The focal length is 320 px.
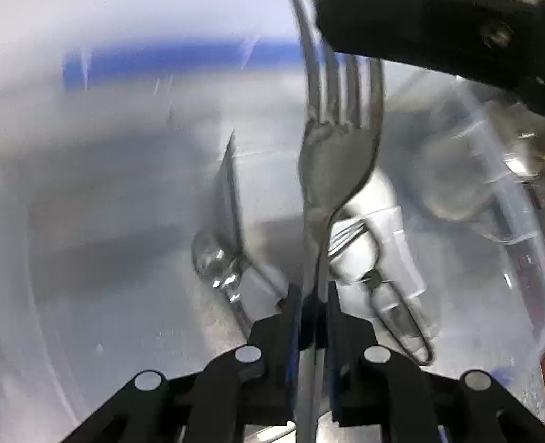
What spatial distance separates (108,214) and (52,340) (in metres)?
0.119

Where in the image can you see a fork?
(339, 150)

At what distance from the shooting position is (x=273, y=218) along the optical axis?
32.2 centimetres

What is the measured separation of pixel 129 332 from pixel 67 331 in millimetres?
55

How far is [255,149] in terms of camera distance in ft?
1.121

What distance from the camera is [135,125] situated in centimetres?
29.6

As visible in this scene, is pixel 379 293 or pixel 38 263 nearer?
pixel 38 263

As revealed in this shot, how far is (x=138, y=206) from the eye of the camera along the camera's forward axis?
274 millimetres

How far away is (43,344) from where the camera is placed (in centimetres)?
20.1

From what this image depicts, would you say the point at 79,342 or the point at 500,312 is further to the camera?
the point at 500,312

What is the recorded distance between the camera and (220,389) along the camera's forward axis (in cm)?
6.8

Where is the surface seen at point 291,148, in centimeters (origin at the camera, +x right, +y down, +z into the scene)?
(2.1, -8.2, 36.0)

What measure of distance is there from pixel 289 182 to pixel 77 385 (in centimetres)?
28.2

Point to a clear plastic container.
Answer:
(513, 203)

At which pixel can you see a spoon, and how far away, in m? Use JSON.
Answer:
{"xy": [212, 261], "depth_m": 0.284}

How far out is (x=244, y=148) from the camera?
1.105 ft

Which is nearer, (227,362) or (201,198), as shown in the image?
(227,362)

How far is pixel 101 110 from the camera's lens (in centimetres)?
27.4

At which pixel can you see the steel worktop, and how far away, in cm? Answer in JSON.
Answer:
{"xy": [102, 297], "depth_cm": 23.6}

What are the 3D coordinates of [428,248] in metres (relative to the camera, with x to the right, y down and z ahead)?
(0.201, 0.036, 0.386)

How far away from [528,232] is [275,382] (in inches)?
13.37
